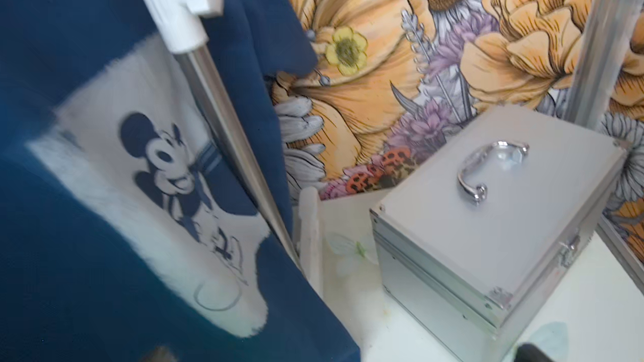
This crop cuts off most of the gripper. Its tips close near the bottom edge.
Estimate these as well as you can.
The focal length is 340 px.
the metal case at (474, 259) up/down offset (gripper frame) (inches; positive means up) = -4.9
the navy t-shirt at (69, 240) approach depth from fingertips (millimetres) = 67
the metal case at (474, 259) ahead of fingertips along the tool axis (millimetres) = 180
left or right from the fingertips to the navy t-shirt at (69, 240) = left
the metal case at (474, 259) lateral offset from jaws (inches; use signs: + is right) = 4.7
